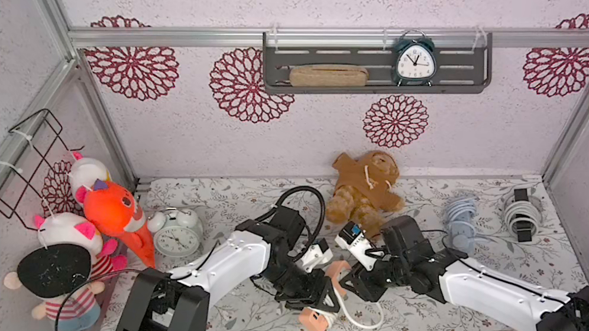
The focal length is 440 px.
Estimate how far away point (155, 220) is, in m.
0.984
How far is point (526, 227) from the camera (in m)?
1.059
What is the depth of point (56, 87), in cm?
89.6
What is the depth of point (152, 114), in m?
1.115
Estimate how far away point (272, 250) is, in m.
0.697
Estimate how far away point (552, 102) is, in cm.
110.3
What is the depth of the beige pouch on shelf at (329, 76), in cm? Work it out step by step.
Physical size ≈ 16.4 cm
Edges: (289, 76), (369, 76)
Size in the image = 369 - 289 = 80 px
Depth = focal length * physical size / size in the image = 440 * 16.4 / 80 = 90.2 cm
